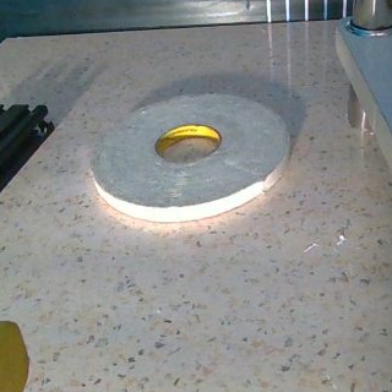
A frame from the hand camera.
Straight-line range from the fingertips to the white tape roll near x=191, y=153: 21.7 centimetres.
